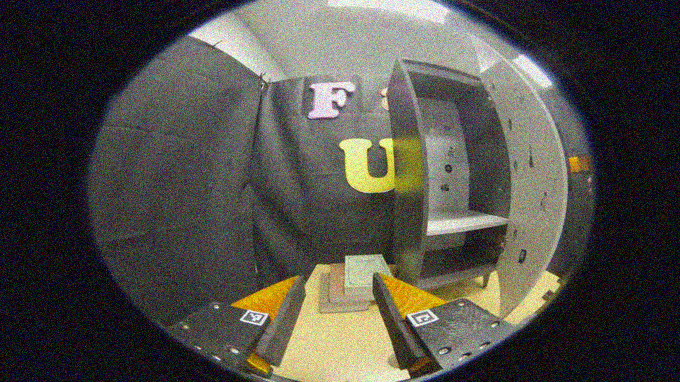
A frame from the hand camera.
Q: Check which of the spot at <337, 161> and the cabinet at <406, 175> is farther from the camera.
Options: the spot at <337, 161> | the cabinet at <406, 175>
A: the spot at <337, 161>
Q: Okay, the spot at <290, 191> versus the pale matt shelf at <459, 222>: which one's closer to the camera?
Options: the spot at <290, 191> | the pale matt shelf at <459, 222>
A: the pale matt shelf at <459, 222>
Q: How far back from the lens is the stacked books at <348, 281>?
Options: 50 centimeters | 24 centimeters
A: 50 centimeters
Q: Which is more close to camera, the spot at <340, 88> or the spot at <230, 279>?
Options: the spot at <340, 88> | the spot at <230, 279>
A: the spot at <230, 279>
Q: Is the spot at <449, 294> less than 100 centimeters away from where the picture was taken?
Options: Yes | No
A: Yes
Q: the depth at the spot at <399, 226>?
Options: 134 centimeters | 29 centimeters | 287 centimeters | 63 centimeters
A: 63 centimeters
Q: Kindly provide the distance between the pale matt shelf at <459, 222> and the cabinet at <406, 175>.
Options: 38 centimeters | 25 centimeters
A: 25 centimeters
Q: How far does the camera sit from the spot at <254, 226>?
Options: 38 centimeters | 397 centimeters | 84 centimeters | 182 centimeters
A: 84 centimeters
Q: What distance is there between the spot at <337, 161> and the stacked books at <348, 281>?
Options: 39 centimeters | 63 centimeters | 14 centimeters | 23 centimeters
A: 63 centimeters
